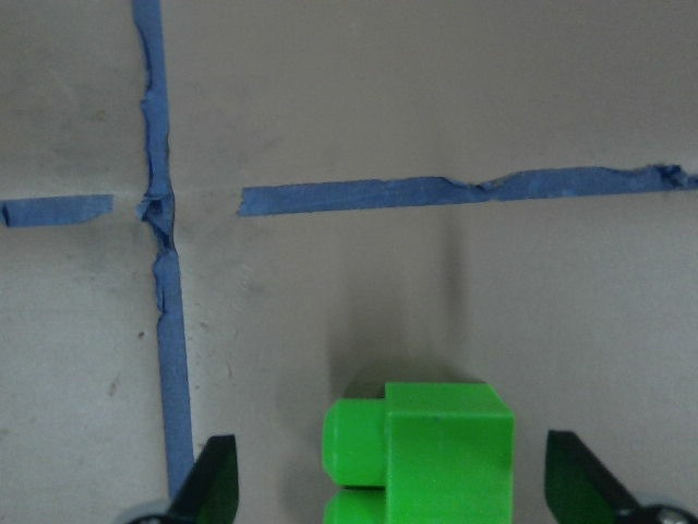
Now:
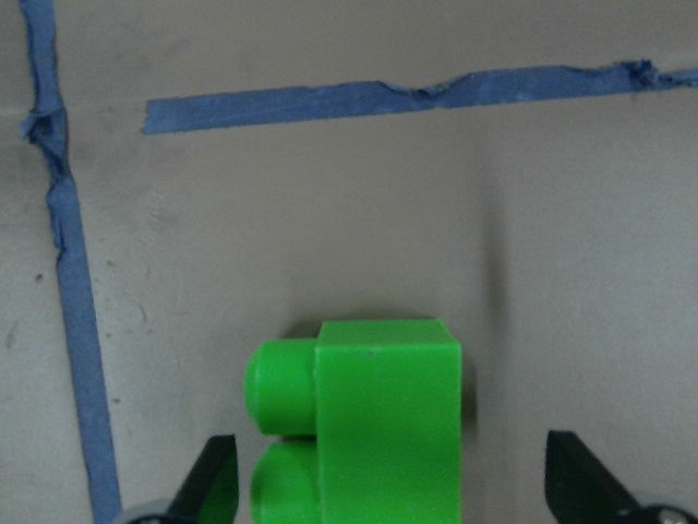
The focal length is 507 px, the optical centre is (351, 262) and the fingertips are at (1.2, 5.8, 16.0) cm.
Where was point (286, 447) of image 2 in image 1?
[355, 495]
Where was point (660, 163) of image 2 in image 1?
[688, 253]
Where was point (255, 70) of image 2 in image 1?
[337, 165]
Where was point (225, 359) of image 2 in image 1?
[298, 412]
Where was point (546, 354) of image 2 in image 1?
[585, 418]
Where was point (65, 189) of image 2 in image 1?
[169, 260]
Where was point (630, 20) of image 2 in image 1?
[662, 129]
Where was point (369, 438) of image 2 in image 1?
[433, 493]
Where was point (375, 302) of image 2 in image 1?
[432, 366]
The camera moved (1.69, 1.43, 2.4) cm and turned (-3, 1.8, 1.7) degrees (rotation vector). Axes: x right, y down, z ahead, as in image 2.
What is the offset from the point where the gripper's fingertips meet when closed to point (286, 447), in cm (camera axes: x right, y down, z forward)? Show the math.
In image 1: (355, 495)
Lens distortion: small
With the camera's turn undone = (355, 495) rotated by (3, -1.8, -1.7) degrees = (346, 464)
Disparity in x = 346 − 286 = 60 px
Pixels from centre = 346 − 351 = -5 px
Depth = (focal length × move right − pixels from centre × move ahead) / disparity = (507 × 1.69 − (-5) × 2.4) / 60 = (856.83 − (-12)) / 60 = 868.83 / 60 = 14.5 cm
Right of the camera = (x − centre x) × depth / focal length = (286 − 351) × 14.5 / 507 = -1.9 cm
Down from the camera = (y − centre y) × depth / focal length = (447 − 262) × 14.5 / 507 = 5.3 cm
Offset = (right, down, depth) − fingertips = (-1.9, 5.3, 14.5) − (1.2, 5.8, 16.0) = (-3.1, -0.5, -1.5) cm
Would the fingertips close on that exact spot? maybe
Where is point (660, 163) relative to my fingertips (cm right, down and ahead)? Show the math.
In image 1: (688, 253)
Lens distortion: small
With the camera's turn undone = (688, 253) rotated by (3, -1.8, -1.7) degrees = (666, 217)
Disparity in y = 217 − 163 = 54 px
Pixels from centre = 217 − 262 = -45 px
Depth = (focal length × move down − pixels from centre × move ahead) / disparity = (507 × 1.43 − (-45) × 2.4) / 54 = (725.01 − (-108)) / 54 = 833.01 / 54 = 15.4 cm
Right of the camera = (x − centre x) × depth / focal length = (660 − 351) × 15.4 / 507 = 9.4 cm
Down from the camera = (y − centre y) × depth / focal length = (163 − 262) × 15.4 / 507 = -3.0 cm
Offset = (right, down, depth) − fingertips = (9.4, -3.0, 15.4) − (1.2, 5.8, 16.0) = (8.2, -8.8, -0.6) cm
Would the fingertips close on that exact spot? no
